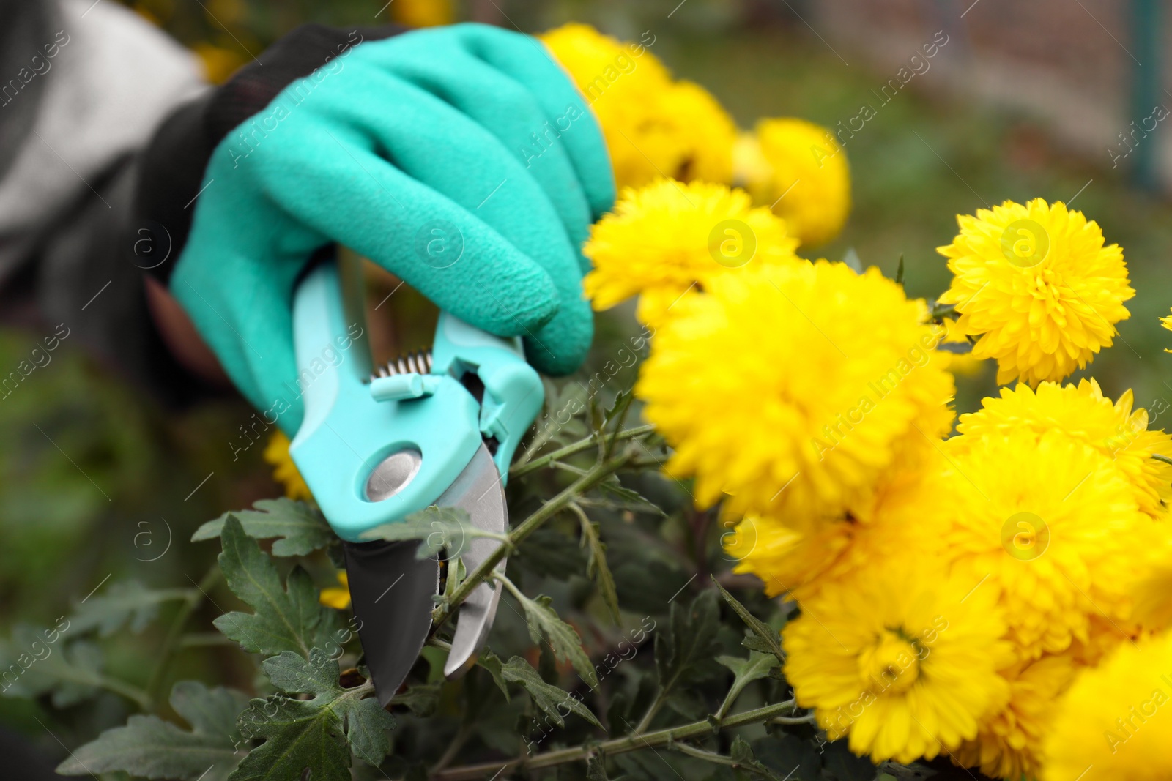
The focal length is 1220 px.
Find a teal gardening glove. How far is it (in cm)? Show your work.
Location: (402, 200)
Opposite edges: (173, 271), (599, 137)
Apparent size = √((599 − 173)² + (271 − 137)²) = 447 px
Physical size ≈ 14.3 cm
Distance from the camera = focal length × physical size / apparent size = 1220 × 14.3 / 447 = 39.0 cm
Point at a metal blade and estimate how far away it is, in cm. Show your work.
Location: (474, 552)
Opposite edges: (464, 673), (483, 445)
Apparent size = √((483 − 464)² + (673 − 445)²) = 229 px
Physical size ≈ 5.7 cm
Distance from the camera = focal length × physical size / apparent size = 1220 × 5.7 / 229 = 30.4 cm
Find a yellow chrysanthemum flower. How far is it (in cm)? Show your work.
Location: (795, 386)
Opposite edges: (640, 396), (949, 375)
Apparent size = √((949 − 640)² + (396 − 375)²) = 310 px
Physical size ≈ 6.3 cm
Distance from the camera = focal length × physical size / apparent size = 1220 × 6.3 / 310 = 24.8 cm
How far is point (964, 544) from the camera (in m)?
0.264
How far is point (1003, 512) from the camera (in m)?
0.263
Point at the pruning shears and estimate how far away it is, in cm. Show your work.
Location: (406, 462)
Opposite edges: (357, 263), (448, 677)
Apparent size = √((448 − 357)² + (677 − 263)²) = 424 px
Physical size ≈ 11.1 cm
Distance from the camera = focal length × physical size / apparent size = 1220 × 11.1 / 424 = 31.9 cm
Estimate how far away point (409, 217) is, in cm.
36.4
